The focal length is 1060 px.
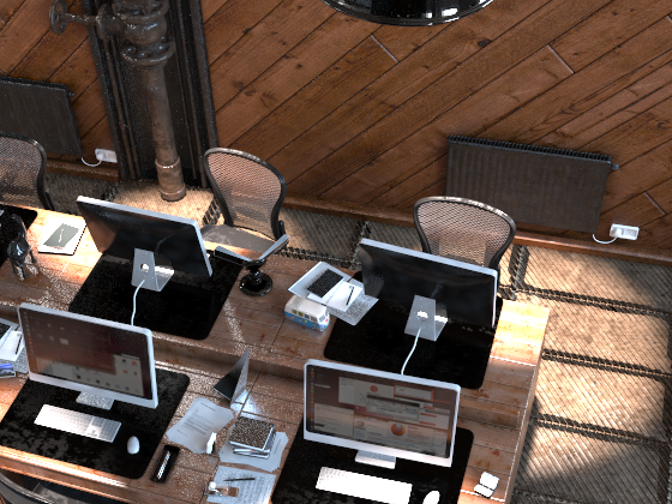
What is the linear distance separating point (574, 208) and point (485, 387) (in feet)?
6.33

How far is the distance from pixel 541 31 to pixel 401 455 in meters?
2.68

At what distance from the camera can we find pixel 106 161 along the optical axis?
787cm

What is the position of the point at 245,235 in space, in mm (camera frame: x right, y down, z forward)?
(-579, -102, 6776)

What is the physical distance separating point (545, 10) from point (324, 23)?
1.32 m

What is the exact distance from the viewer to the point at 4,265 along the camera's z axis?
6.20 meters

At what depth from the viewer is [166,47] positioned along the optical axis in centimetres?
690

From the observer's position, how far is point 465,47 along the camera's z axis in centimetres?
645

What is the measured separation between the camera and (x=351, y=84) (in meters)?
6.84

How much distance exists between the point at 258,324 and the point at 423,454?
1293mm

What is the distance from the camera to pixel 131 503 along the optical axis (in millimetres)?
5145

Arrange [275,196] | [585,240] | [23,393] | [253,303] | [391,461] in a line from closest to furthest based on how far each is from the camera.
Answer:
[391,461], [23,393], [253,303], [275,196], [585,240]

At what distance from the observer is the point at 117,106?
7443 millimetres

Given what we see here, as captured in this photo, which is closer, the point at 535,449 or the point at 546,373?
the point at 535,449

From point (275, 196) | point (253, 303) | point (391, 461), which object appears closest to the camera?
point (391, 461)

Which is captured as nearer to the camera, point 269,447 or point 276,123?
point 269,447

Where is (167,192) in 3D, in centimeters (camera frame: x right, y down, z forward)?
(-122, -43, 766)

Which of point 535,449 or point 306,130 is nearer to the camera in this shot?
point 535,449

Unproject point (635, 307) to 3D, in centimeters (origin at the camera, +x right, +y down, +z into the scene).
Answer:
(190, 36, 686)

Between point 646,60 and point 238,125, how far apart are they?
8.77 ft

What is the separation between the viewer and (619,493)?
5845mm

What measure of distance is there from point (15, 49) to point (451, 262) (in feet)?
12.3

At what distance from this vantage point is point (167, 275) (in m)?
6.08
